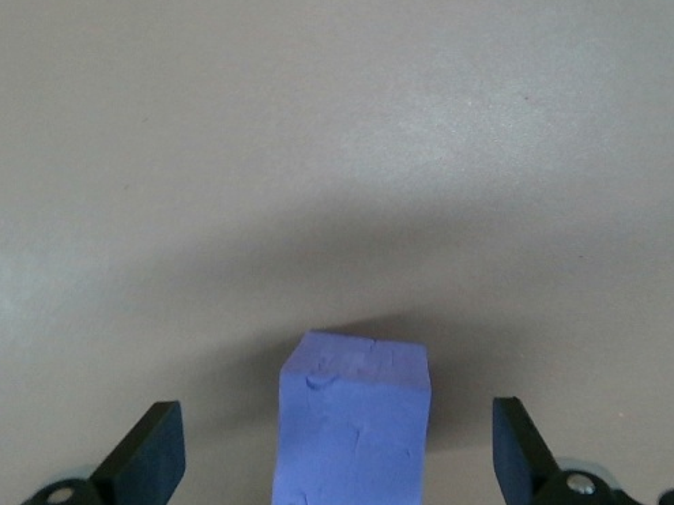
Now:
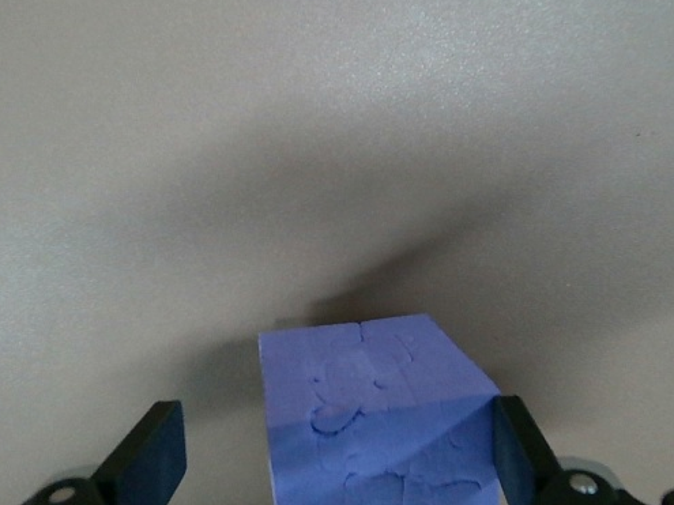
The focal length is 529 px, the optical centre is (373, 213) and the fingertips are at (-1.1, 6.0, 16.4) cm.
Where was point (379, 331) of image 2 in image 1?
[384, 347]
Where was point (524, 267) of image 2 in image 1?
[497, 314]
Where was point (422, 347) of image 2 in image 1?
[403, 360]
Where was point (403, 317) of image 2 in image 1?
[406, 344]
